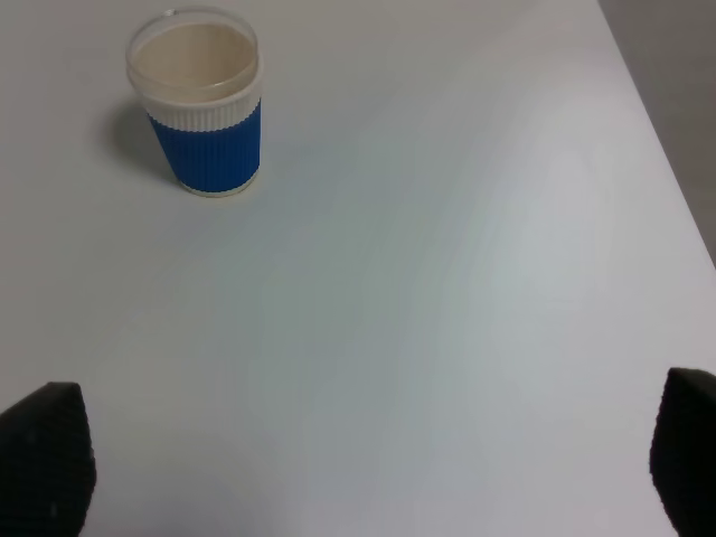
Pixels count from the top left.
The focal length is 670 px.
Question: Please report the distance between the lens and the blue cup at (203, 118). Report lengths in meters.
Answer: Approximately 0.397 meters.

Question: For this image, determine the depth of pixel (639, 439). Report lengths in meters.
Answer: It's 0.380 meters away.

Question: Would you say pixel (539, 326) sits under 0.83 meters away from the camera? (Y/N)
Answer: Y

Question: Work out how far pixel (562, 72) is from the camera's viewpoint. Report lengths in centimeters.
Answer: About 56.7 centimeters.

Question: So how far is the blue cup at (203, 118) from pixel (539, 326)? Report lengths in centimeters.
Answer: It comes to 24.0 centimeters.

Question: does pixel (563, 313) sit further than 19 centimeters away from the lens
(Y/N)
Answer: Y

